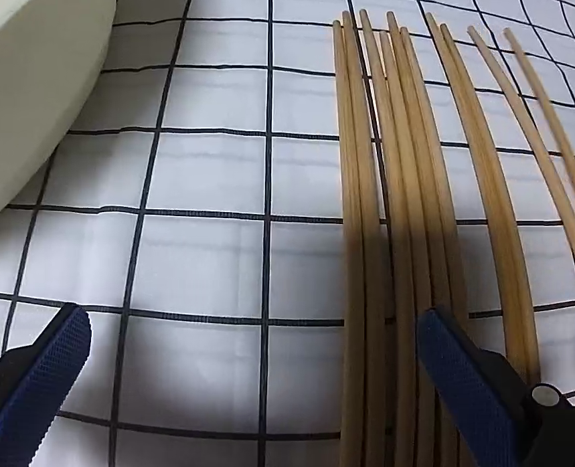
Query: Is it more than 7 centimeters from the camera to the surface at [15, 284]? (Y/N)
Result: Y
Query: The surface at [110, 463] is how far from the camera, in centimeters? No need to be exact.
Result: Somewhere near 11 centimeters.
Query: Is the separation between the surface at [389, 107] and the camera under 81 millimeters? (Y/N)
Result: N
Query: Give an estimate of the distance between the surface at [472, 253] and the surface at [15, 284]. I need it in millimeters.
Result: My estimate is 178 millimeters.
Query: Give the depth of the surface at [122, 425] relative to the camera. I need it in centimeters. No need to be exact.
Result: Around 12 centimeters.
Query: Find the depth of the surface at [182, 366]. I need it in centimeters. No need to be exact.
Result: Its depth is about 13 centimeters.
